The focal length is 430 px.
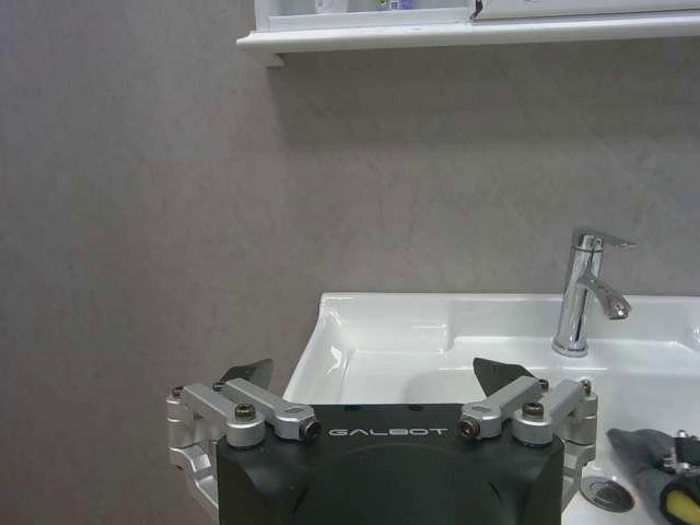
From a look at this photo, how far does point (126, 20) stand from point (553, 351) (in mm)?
831

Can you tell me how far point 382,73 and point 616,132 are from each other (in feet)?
1.17

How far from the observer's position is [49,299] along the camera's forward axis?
0.80m

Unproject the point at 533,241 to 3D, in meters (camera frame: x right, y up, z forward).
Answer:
(0.290, 0.045, 0.688)

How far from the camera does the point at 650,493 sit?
0.50 metres

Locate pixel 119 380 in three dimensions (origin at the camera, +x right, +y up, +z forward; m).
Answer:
(-0.454, -0.217, 0.837)

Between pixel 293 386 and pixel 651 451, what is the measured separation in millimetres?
452

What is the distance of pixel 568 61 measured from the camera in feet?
2.01

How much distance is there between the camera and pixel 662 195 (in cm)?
65.1

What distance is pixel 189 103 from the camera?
67.9 centimetres

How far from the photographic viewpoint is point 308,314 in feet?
2.49

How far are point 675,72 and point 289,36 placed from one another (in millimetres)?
540

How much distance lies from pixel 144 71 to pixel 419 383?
2.084 feet

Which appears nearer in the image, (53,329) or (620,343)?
(620,343)

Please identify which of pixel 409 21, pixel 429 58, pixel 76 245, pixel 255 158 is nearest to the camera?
pixel 409 21

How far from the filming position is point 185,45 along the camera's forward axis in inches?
25.80

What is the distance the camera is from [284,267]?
739mm

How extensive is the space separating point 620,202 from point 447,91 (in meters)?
0.32

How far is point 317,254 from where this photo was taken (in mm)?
727

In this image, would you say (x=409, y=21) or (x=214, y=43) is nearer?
(x=409, y=21)

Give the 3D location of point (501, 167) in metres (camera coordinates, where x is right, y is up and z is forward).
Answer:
(0.230, 0.156, 0.661)

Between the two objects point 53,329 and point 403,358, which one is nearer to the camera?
point 403,358

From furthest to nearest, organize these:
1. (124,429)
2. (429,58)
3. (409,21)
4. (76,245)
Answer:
1. (124,429)
2. (76,245)
3. (429,58)
4. (409,21)
